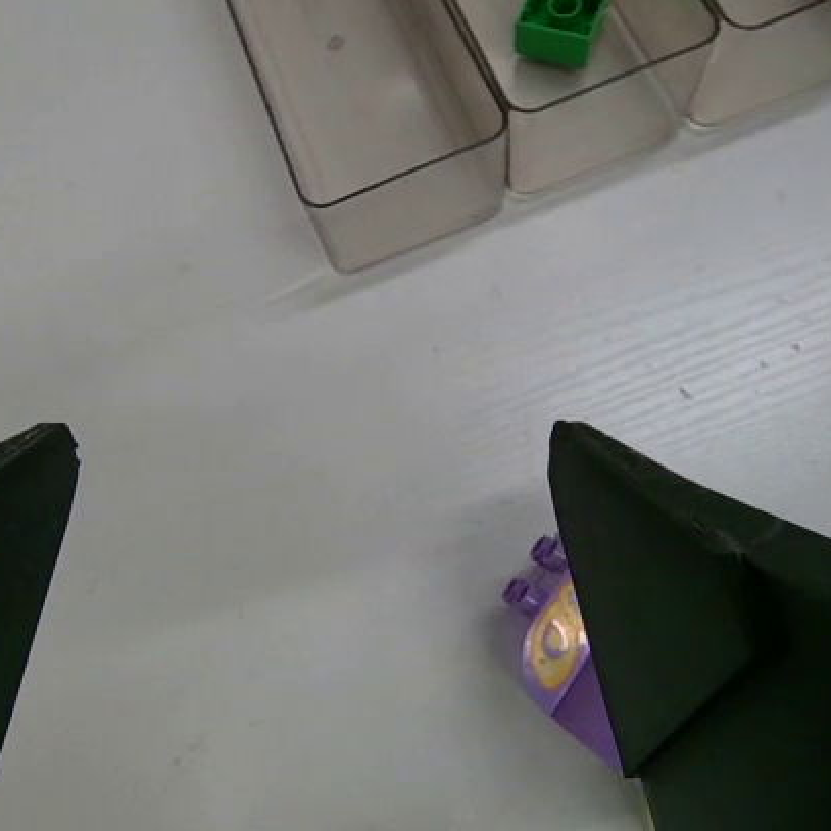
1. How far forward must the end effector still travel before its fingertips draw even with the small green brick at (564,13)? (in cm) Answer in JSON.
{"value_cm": 24.0}
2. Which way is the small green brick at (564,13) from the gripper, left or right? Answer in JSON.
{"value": "right"}
